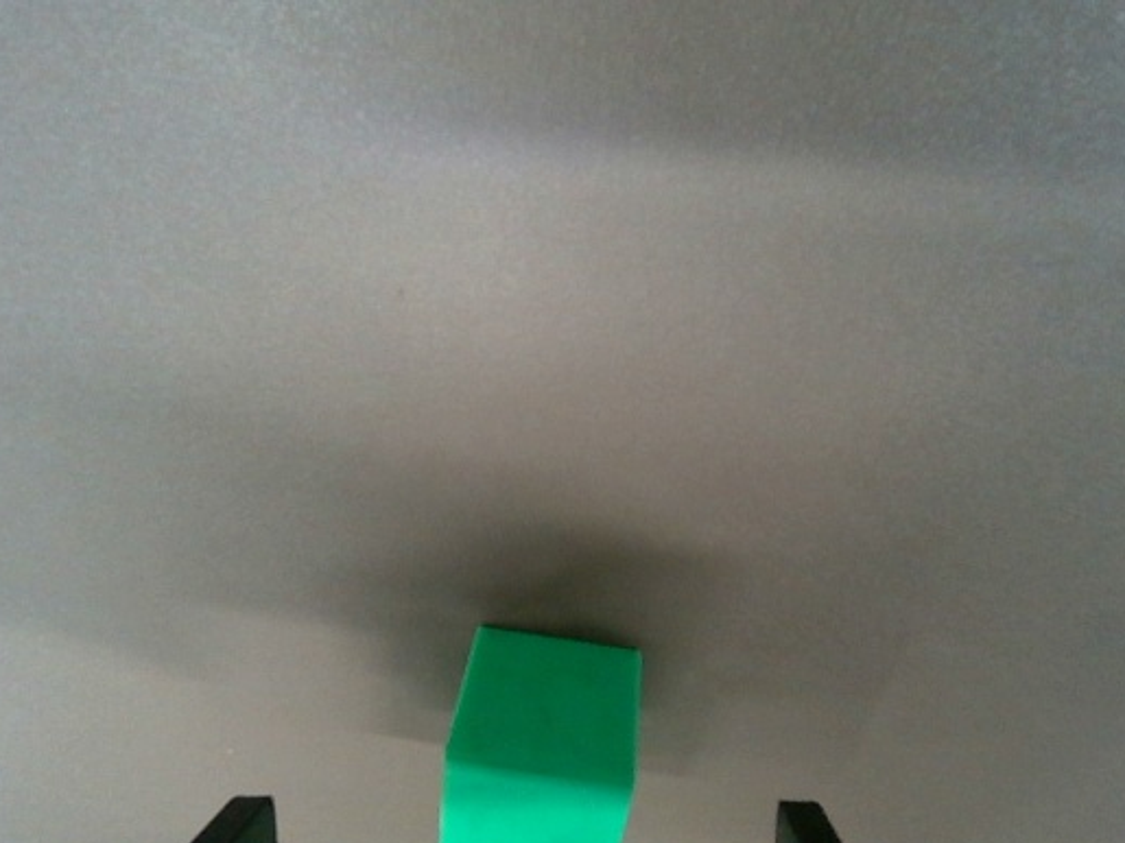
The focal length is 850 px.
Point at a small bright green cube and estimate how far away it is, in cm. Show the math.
Pixel: (542, 756)
Opposite edges: (447, 744), (635, 771)
Size in the image = sqrt((635 - 447)^2 + (771 - 744)^2) = 190 px
Actual size: about 3.4 cm
Distance = focal length * actual size / size in the image = 850 * 3.4 / 190 = 15.2 cm
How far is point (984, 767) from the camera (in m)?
0.185
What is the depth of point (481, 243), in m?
0.129
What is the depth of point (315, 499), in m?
0.161
